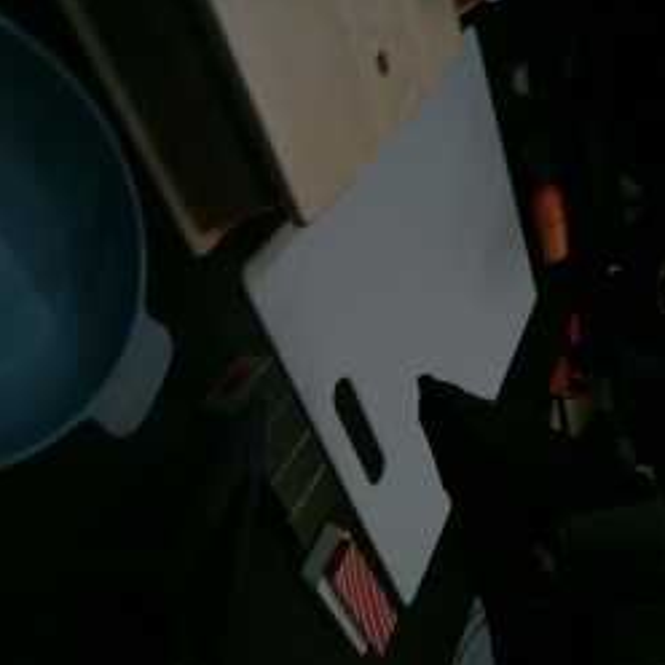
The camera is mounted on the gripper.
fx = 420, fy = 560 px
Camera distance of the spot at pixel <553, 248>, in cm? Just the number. 50.6
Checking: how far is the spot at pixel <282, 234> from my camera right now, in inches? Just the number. 10.3
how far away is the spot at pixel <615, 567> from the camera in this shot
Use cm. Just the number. 7.1
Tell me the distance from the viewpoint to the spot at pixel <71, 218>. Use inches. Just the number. 6.7
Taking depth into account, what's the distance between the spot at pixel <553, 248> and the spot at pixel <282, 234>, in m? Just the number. 0.388
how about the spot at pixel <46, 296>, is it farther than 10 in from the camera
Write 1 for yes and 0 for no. 0
